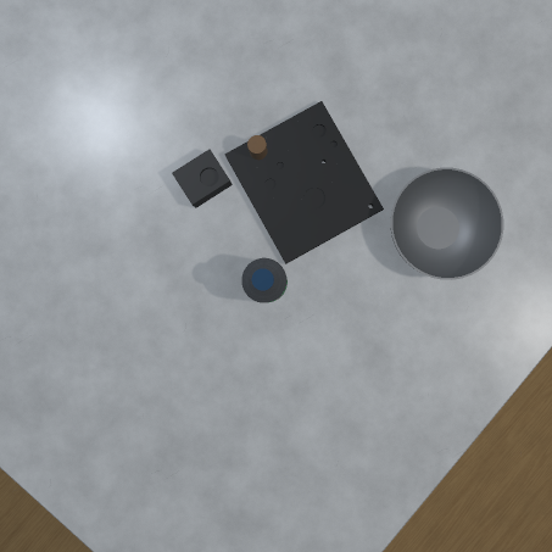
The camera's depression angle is 88 degrees.
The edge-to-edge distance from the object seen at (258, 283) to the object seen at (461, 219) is 17 cm.
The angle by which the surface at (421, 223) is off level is 3 degrees.
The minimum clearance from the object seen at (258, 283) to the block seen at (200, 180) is 13 cm.
